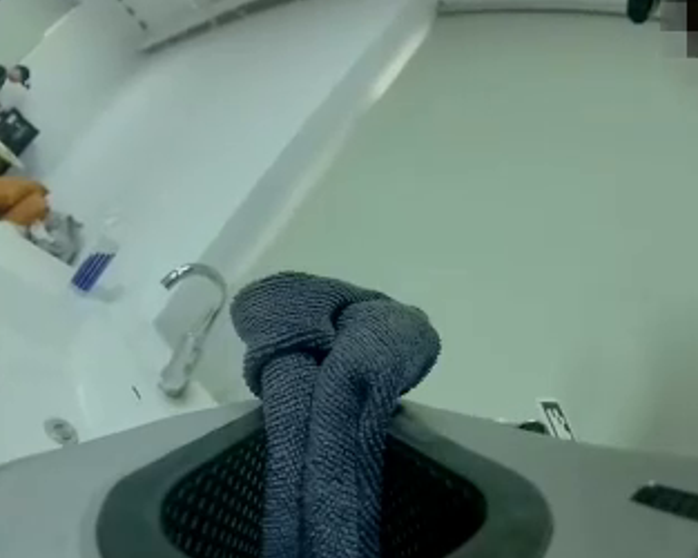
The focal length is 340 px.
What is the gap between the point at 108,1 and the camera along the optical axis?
9.725ft

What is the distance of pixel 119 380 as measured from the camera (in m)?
0.63

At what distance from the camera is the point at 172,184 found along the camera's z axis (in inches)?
48.43

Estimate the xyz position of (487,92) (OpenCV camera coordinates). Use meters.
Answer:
(0.511, -0.646, 1.064)

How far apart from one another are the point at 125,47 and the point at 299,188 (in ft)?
15.39

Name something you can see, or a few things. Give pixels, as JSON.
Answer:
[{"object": "bunched dark-grey cloth", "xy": [328, 351]}]

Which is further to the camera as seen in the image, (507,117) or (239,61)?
(239,61)

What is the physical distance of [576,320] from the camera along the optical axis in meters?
0.67

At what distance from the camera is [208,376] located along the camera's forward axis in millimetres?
926

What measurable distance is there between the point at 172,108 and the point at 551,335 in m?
2.21

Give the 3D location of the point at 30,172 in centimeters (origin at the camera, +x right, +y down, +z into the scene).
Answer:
(-390.2, -119.5, 292.9)

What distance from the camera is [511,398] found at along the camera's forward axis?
0.66 meters

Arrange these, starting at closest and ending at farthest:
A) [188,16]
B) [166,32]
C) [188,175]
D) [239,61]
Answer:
[188,175] → [239,61] → [188,16] → [166,32]

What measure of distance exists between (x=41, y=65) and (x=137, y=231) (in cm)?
416.5

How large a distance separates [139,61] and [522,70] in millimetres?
4992

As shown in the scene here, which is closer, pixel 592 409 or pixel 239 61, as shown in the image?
pixel 592 409

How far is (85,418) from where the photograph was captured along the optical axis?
1.854 ft

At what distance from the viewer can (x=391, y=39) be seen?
125.5 centimetres
